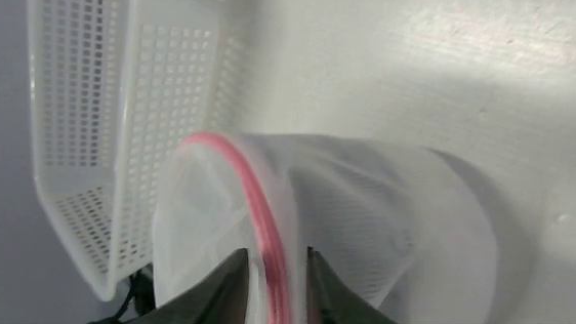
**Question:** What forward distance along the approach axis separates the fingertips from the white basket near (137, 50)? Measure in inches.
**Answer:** 8.0

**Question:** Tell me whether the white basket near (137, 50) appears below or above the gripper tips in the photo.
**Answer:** above

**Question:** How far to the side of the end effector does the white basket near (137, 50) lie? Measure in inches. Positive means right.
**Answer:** -4.4

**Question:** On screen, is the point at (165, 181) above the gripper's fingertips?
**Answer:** yes

